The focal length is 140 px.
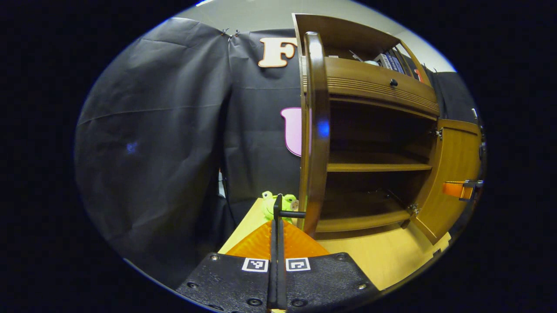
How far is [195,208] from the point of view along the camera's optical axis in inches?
18.84

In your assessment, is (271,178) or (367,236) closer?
(367,236)

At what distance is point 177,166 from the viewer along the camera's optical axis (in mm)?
394

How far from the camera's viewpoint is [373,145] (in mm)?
597

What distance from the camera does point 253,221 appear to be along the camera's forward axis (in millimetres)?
616

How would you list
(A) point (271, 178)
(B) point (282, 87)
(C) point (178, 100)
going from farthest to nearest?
(A) point (271, 178), (B) point (282, 87), (C) point (178, 100)

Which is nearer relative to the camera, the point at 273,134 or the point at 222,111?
the point at 222,111

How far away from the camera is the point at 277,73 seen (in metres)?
0.672

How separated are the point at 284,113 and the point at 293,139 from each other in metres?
0.172

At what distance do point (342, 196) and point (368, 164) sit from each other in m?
0.387

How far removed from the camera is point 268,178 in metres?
0.822

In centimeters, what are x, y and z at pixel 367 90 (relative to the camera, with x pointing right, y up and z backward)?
(24.2, 20.8, -27.6)

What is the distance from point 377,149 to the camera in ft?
1.959

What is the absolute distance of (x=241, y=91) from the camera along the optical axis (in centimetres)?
67.3

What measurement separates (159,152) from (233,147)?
408 millimetres

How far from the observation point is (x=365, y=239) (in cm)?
41.6

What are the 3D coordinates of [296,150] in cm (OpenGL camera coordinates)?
(9.8, 4.9, -75.6)

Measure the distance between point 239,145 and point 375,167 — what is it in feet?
2.090

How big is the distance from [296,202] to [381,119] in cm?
64.0

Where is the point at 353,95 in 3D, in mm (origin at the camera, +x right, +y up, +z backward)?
(196, 186, -291)

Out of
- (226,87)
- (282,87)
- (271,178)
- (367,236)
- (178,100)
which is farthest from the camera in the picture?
(271,178)

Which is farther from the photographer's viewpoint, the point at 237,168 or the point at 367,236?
the point at 237,168

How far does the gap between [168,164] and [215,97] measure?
37.9cm
